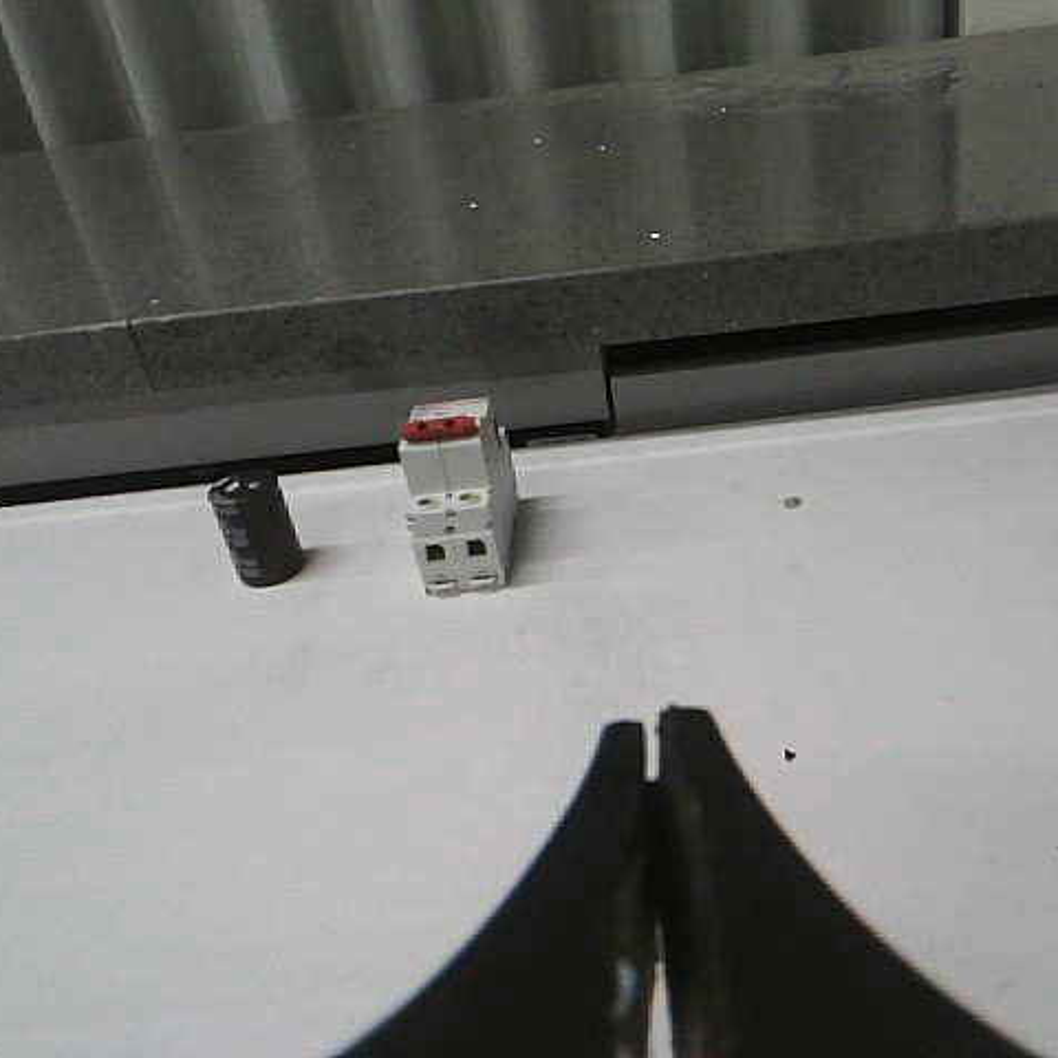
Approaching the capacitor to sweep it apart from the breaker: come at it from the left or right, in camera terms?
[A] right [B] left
A
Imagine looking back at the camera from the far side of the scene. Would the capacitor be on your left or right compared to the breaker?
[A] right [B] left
A
